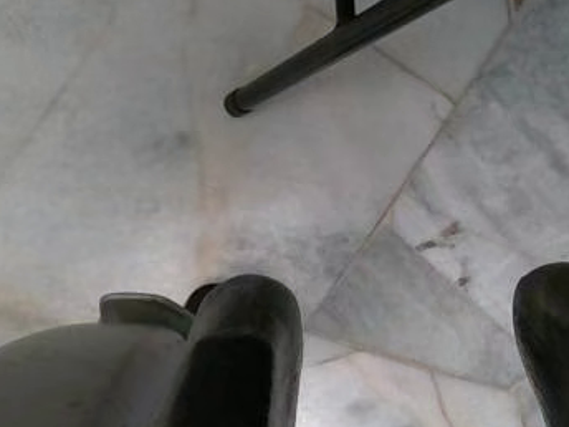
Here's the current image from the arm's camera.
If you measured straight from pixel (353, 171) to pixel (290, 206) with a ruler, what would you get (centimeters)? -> approx 6.9 centimeters
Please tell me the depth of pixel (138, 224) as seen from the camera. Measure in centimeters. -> About 64.3 centimeters.
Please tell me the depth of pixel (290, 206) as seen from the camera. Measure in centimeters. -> Maybe 64.6 centimeters.
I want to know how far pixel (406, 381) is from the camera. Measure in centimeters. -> 64.3 centimeters, roughly.
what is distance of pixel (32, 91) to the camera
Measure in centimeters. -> The depth is 63.4 centimeters.
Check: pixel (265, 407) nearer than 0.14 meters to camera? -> yes
